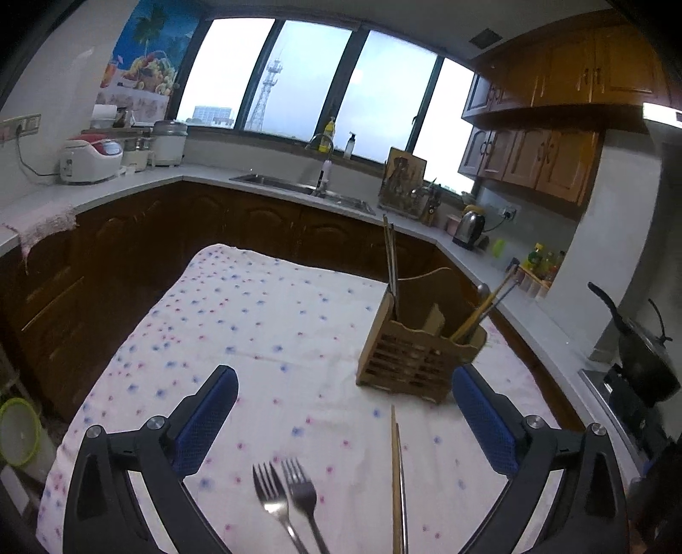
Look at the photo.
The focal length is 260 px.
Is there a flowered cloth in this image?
Yep.
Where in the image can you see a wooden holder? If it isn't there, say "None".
column 420, row 345
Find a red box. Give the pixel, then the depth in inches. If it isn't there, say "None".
None
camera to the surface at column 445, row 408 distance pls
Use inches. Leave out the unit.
16.4
